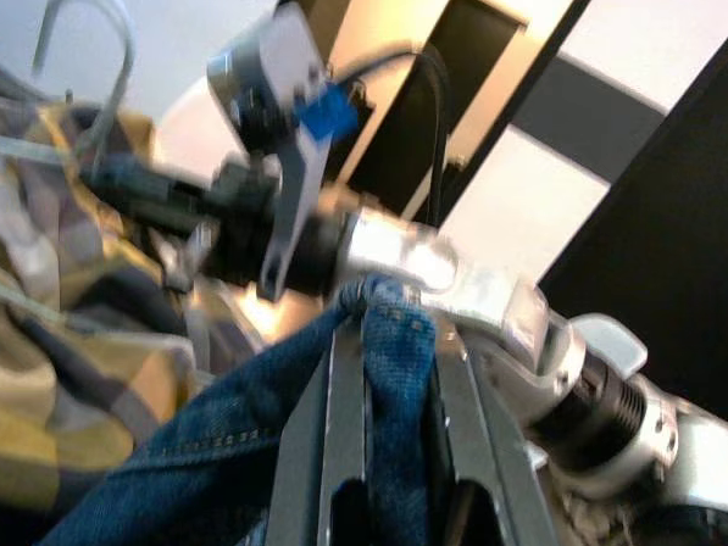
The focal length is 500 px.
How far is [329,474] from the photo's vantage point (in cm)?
6.2

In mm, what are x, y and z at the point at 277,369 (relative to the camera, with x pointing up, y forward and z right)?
(-20, 103, -18)

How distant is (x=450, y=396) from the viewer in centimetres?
7.1

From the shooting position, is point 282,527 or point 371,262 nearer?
point 282,527

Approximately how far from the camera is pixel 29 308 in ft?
0.954

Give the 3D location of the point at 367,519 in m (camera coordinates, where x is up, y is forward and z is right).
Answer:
(-0.032, 0.064, 0.000)

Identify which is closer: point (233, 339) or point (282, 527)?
point (282, 527)

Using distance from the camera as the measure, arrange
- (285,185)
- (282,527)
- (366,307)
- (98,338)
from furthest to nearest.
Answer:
(98,338) → (285,185) → (366,307) → (282,527)

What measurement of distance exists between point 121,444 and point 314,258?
158 millimetres

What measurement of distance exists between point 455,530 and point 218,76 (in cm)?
17.7

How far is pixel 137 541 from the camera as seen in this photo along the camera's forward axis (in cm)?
9.8

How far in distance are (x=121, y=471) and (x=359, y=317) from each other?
0.233ft

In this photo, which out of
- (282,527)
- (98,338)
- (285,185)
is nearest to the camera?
(282,527)

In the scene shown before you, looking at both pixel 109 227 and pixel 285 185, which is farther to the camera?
pixel 109 227

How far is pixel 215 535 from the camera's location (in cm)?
10.0

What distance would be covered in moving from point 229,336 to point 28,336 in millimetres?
133

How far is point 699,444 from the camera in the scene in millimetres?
239

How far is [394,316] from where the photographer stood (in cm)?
7.9

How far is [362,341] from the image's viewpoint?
0.081 meters

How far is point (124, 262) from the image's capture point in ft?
1.160

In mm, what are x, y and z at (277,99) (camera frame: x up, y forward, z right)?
(66, 187, -33)

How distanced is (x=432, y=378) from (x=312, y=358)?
3.1 centimetres

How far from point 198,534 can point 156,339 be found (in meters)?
0.253
